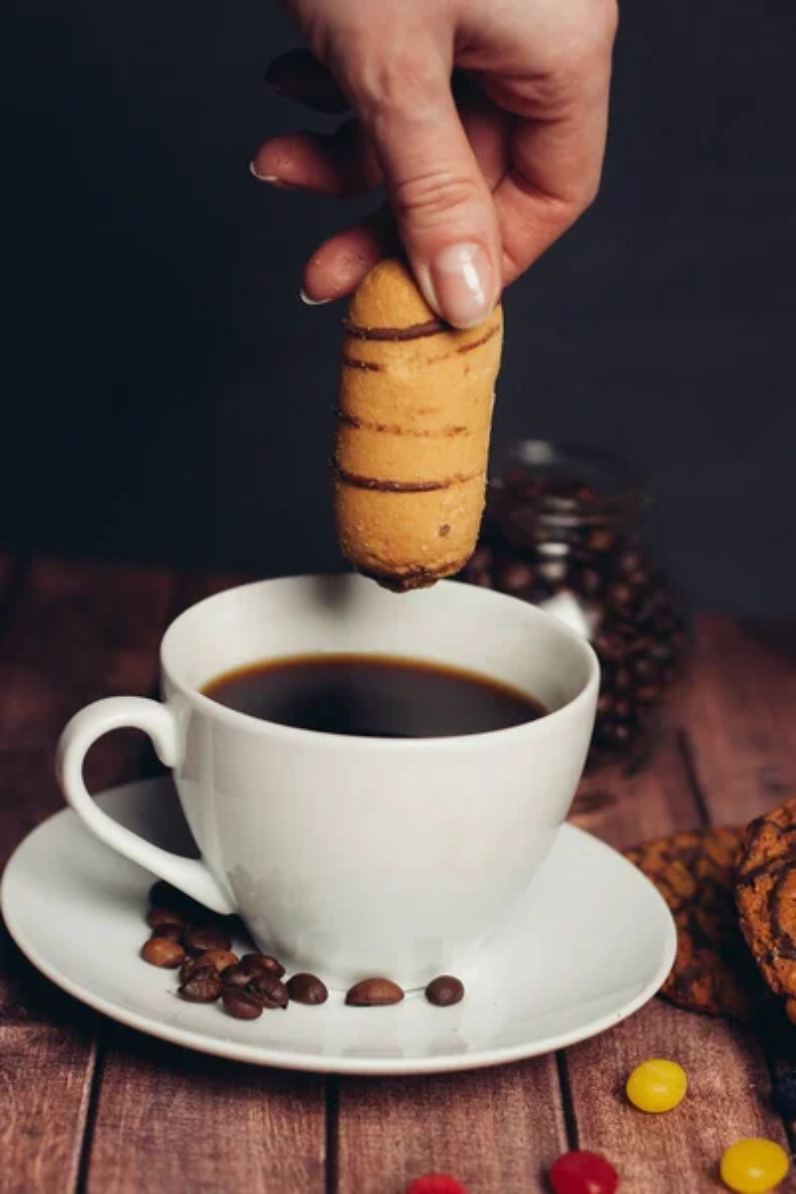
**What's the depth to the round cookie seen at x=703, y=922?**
60.8 centimetres

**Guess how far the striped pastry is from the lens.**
54.2 centimetres

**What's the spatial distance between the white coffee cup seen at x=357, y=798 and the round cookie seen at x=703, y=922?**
11.1 centimetres

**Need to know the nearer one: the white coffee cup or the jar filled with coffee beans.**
the white coffee cup

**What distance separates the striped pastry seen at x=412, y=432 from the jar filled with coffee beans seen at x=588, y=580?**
16.2 centimetres

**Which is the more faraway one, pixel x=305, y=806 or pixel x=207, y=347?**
pixel x=207, y=347

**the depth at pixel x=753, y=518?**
90.2 centimetres

